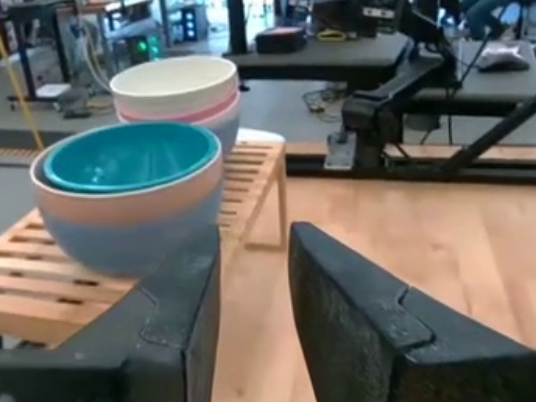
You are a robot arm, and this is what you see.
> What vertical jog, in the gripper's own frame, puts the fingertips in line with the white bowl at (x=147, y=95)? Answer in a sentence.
For the arm to point straight at the white bowl at (x=147, y=95), its up/down shift in the gripper frame is 0.062 metres down.
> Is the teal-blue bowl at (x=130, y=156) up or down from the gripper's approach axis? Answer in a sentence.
To aim directly at the teal-blue bowl at (x=130, y=156), the end effector must shift, in its own frame, down.
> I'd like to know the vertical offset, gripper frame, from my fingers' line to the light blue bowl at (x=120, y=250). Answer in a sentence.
According to the wrist camera, the light blue bowl at (x=120, y=250) sits relative to the claw's center line at 0.154 metres down.
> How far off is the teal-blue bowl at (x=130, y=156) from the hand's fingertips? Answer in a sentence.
From the end effector fingertips to the teal-blue bowl at (x=130, y=156) it is 0.411 metres.
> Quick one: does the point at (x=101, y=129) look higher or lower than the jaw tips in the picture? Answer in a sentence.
The point at (x=101, y=129) is higher in the picture.
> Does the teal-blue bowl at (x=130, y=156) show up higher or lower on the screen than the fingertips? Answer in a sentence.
The teal-blue bowl at (x=130, y=156) is higher in the 2D image.
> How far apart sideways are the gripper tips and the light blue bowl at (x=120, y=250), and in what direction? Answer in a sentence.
The TCP must translate sideways to align with the light blue bowl at (x=120, y=250), by 0.089 metres left.
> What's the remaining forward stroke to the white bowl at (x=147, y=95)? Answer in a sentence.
For the fingertips to be even with the white bowl at (x=147, y=95), the arm must advance 0.427 metres.
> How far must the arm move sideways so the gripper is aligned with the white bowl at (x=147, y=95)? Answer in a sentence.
The TCP must translate sideways to align with the white bowl at (x=147, y=95), by 0.084 metres left.
